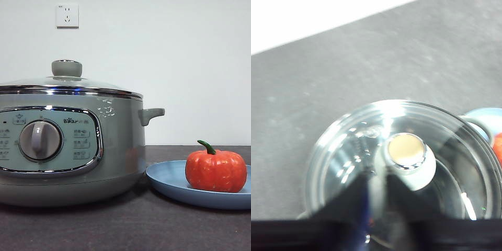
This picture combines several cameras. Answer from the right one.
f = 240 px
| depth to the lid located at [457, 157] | 34 centimetres |
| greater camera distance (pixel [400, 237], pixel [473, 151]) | Pixel [473, 151] |
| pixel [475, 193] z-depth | 32 centimetres |
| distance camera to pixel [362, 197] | 10 centimetres |
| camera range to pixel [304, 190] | 29 centimetres |
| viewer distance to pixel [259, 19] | 62 centimetres |
